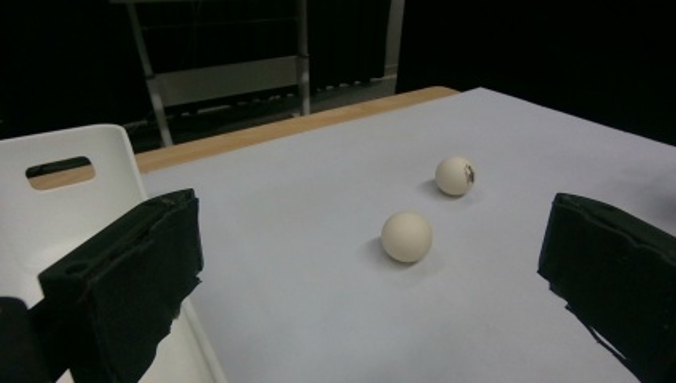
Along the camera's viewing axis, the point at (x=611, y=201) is 1.2 ft out.
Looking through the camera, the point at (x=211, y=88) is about 5.6 ft away.
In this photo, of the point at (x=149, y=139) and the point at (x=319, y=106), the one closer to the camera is the point at (x=149, y=139).
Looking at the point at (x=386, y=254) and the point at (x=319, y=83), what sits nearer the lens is the point at (x=386, y=254).
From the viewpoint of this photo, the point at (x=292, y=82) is 6.3 ft away.
